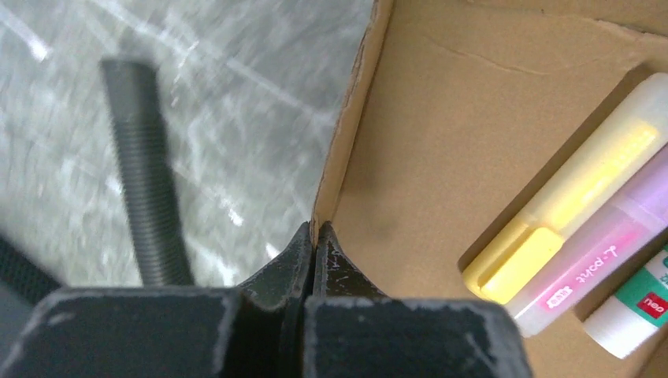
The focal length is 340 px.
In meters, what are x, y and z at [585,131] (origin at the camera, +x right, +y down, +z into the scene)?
(0.112, -0.027, 0.150)

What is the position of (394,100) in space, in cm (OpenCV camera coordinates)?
(2.9, -4.4, 16.3)

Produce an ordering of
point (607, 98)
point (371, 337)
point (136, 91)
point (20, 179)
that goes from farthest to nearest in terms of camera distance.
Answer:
1. point (20, 179)
2. point (136, 91)
3. point (607, 98)
4. point (371, 337)

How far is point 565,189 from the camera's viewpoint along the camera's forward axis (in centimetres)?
14.7

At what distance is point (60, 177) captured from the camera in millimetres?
221

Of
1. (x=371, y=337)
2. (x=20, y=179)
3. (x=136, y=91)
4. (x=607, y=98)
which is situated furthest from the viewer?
(x=20, y=179)

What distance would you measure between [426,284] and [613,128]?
11.0 cm

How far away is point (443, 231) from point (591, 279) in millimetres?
67

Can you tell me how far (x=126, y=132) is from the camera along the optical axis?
0.180 meters

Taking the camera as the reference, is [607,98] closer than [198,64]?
Yes

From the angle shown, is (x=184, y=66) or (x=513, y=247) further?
(x=184, y=66)

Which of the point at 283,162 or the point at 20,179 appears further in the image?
the point at 20,179

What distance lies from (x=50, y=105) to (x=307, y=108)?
16.5 cm

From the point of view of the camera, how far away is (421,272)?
7.13 inches

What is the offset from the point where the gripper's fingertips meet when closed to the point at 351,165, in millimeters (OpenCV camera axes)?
(16, -31, 27)

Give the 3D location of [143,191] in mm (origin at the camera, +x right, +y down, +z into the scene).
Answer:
(-106, 0, 189)

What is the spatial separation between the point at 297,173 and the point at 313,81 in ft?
0.162

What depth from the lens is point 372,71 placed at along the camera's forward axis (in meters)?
0.165

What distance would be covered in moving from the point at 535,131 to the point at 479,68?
0.038m

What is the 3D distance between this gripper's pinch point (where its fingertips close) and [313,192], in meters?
0.043

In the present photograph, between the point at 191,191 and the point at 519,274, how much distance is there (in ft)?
0.592

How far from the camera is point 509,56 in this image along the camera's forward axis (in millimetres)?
149

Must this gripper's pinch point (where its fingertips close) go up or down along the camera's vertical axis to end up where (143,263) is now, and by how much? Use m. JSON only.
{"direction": "down", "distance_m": 0.025}

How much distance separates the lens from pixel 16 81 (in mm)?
209

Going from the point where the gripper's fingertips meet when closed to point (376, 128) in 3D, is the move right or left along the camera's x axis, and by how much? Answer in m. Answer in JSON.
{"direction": "right", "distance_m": 0.028}

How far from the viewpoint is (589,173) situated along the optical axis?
0.470 feet

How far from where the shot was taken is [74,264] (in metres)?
0.237
